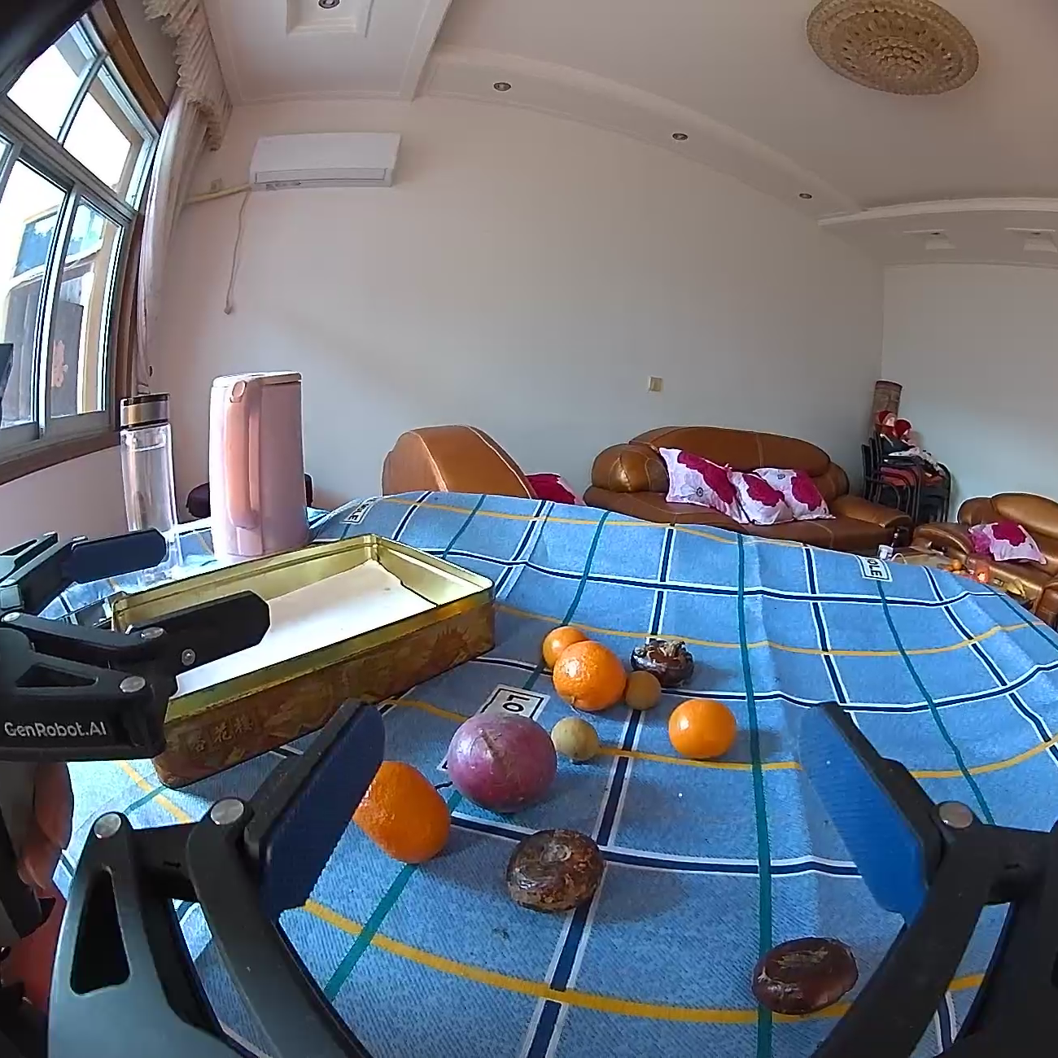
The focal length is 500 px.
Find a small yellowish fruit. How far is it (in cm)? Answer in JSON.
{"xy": [573, 736], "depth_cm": 26.5}
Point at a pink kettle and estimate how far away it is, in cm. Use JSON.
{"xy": [256, 427], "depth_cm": 45.3}
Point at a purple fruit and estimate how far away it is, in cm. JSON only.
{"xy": [500, 758], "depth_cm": 20.8}
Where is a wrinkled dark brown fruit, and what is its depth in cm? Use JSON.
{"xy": [554, 868], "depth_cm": 16.8}
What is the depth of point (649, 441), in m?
2.93
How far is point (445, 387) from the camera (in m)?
2.47
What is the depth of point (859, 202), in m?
2.67
